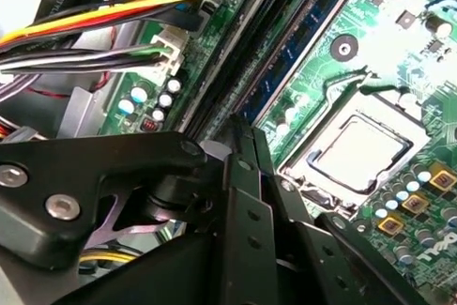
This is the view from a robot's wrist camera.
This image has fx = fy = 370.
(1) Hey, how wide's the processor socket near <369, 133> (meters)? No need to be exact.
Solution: Close to 0.06m.
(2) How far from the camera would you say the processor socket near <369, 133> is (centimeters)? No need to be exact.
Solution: Approximately 18cm.
